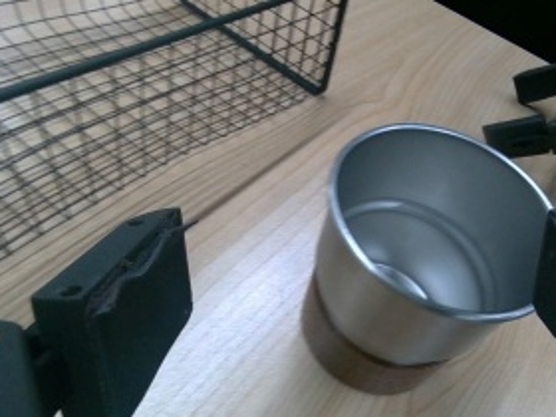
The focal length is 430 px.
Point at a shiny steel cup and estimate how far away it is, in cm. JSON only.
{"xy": [435, 223], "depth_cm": 18.5}
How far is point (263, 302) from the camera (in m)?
0.194
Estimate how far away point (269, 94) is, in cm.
28.3
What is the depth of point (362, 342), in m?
0.145
